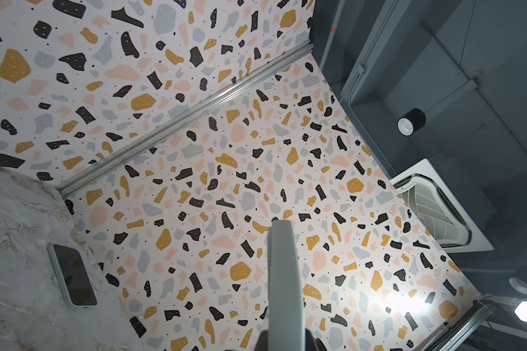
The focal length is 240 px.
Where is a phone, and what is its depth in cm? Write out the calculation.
Position in the image: (65, 256)
Edges: (61, 245), (83, 307)
Size in pixels = sqrt((83 - 61)^2 + (307 - 245)^2) = 66 px
Physical size ≈ 14.6 cm
Distance from the camera = focal length * physical size / size in pixels = 240 * 14.6 / 66 = 53.1 cm
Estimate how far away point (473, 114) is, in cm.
239.2
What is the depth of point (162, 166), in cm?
79.0
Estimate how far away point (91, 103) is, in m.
0.574
